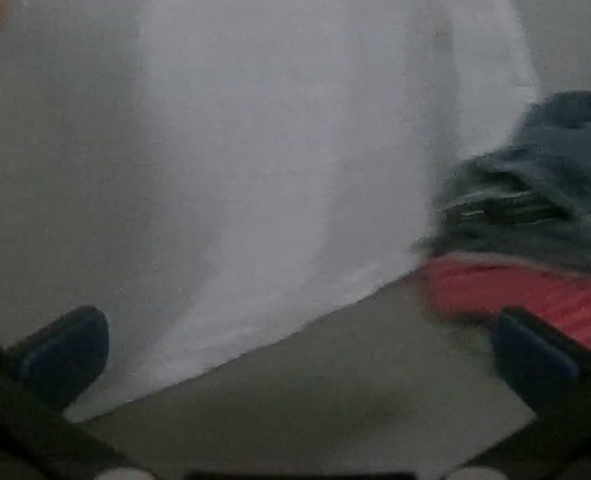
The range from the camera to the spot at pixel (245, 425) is 21.5 inches.
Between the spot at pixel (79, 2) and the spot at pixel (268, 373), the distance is 16.0 inches.
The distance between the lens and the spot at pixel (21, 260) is 20.9 inches.
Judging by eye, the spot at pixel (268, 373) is 23.7 inches from the camera.
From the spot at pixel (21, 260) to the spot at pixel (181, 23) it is 10.8 inches.
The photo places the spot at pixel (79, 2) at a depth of 19.0 inches.
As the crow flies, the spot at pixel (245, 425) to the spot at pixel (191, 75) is 13.2 inches.
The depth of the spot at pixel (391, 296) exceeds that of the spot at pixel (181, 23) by 4.4 inches.
